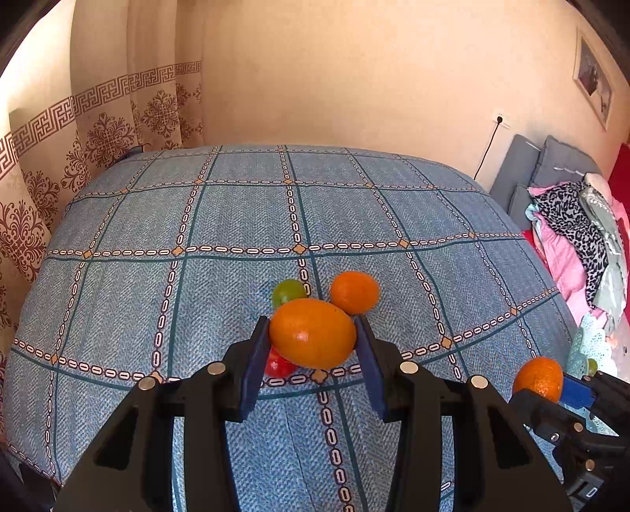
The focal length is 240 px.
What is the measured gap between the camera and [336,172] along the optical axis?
14.88 inches

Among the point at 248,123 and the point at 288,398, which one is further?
the point at 248,123

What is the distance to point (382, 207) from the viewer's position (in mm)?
318

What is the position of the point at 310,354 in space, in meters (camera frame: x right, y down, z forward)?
(-0.001, 0.042, 0.104)

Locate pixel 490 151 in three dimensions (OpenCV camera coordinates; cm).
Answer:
(105.9, -64.9, 104.2)

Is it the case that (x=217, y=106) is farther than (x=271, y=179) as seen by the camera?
Yes

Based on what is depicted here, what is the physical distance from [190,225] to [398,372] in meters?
0.250

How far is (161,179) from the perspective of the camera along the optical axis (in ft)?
0.989

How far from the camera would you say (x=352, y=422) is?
14.5 cm

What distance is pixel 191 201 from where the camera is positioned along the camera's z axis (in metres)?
0.270

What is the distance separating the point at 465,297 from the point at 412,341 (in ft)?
0.319

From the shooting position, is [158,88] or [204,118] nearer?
[158,88]

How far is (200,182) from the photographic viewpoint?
11.93 inches

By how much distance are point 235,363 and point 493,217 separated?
467 mm

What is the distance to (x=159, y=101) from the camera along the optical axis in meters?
0.452

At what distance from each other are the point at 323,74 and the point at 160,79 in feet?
2.112

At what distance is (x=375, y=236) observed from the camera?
0.278 metres
